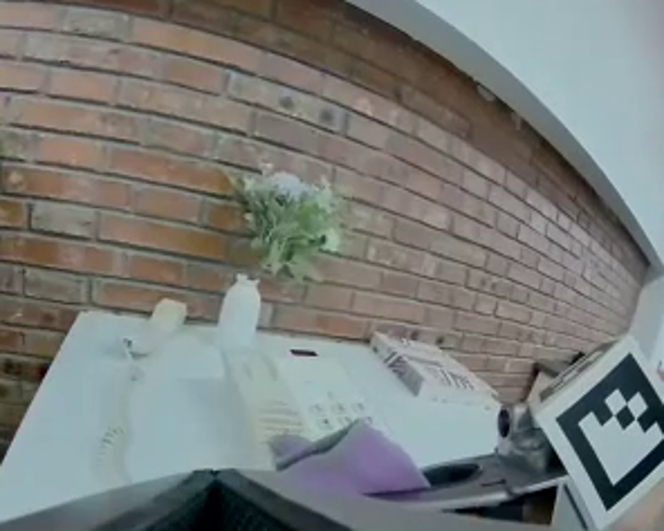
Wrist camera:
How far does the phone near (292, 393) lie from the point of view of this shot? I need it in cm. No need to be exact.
33 cm.
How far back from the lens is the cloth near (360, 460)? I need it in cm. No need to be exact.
19 cm.
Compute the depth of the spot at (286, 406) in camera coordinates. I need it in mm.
309 mm.
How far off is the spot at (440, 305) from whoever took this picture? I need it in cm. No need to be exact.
94 cm.
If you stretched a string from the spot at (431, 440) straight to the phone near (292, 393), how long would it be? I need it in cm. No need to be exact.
24 cm.
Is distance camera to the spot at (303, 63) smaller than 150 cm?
Yes.
